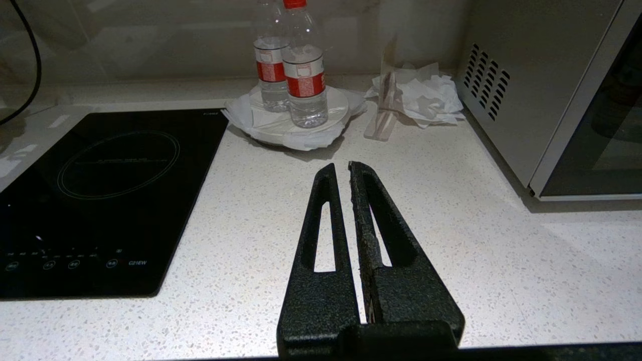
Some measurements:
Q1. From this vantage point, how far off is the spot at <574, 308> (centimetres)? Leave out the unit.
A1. 33.6

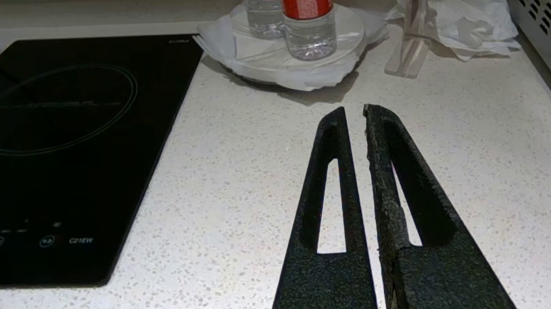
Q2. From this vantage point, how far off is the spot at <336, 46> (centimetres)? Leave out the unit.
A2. 57.0

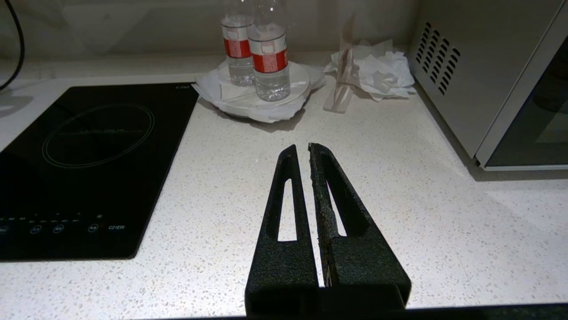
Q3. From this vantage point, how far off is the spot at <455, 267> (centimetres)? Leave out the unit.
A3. 33.1

